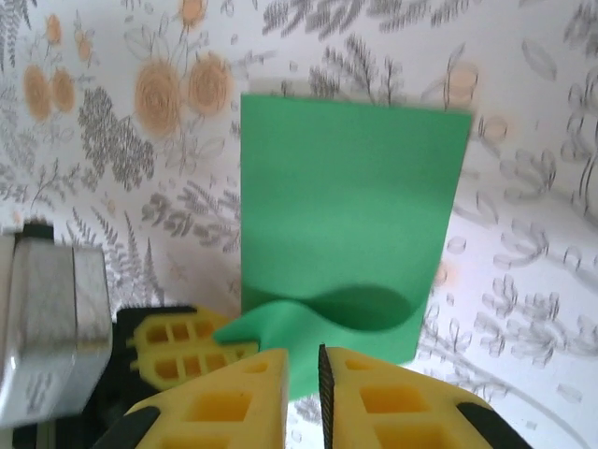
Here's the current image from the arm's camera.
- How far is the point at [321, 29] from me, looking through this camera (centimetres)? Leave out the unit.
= 14.4
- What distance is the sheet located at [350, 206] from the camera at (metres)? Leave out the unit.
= 0.154
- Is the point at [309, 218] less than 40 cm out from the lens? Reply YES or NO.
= YES.
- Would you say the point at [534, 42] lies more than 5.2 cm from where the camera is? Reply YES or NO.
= YES.
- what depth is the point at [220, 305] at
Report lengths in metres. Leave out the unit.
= 0.214
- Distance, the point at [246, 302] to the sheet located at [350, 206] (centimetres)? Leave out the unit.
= 8.5
